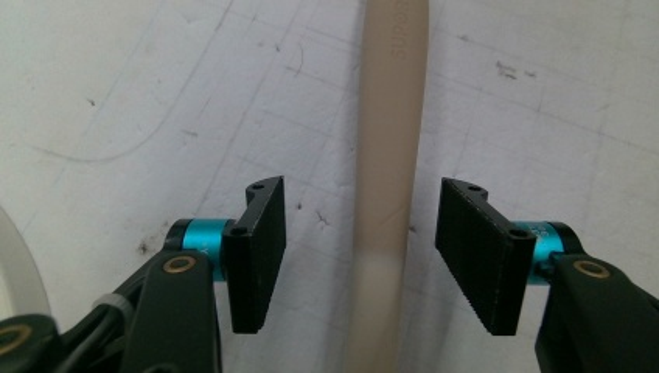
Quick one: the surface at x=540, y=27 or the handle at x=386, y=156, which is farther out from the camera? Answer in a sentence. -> The surface at x=540, y=27 is the more distant one.
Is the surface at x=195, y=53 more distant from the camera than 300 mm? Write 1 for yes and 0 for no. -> 0
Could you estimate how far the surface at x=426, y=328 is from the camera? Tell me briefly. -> Somewhere near 106 mm.
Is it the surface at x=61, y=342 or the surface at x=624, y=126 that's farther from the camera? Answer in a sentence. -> My answer is the surface at x=624, y=126.
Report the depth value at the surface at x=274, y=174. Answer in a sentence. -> It's roughly 117 mm from the lens.
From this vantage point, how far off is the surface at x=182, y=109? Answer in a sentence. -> I'd say 122 mm.
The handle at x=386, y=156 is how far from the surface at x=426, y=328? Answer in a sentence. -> The distance is about 56 mm.
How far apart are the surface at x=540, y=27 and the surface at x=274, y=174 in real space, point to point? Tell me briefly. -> ~123 mm
